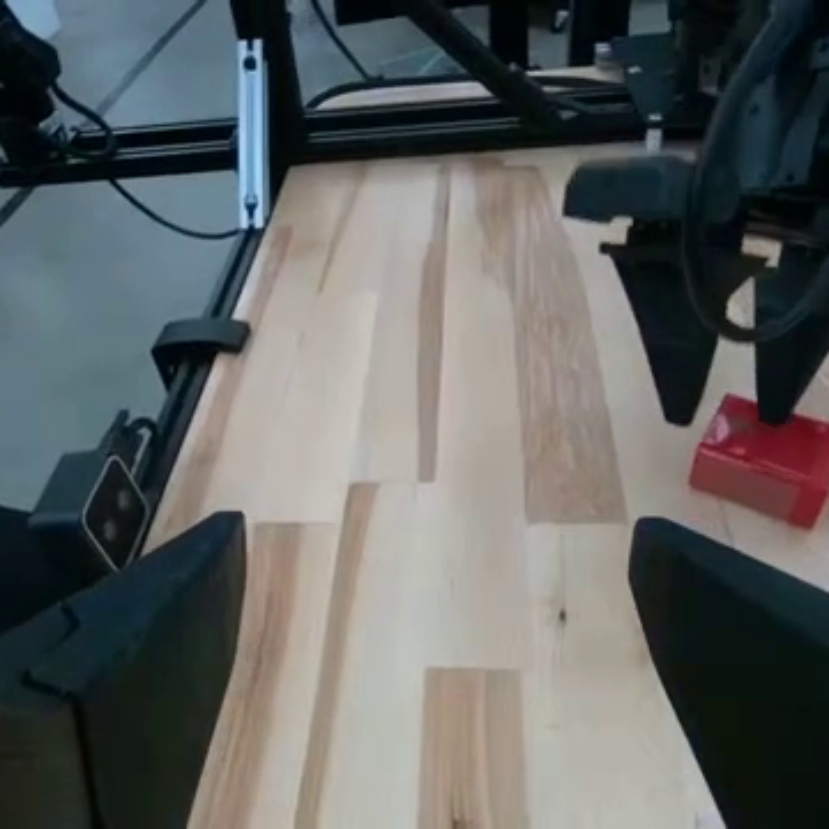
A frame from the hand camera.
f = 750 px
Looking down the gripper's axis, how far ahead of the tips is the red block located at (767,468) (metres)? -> I'd say 0.201 metres.
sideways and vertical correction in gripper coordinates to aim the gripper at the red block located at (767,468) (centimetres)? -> It's 16.2 centimetres right and 7.9 centimetres down.
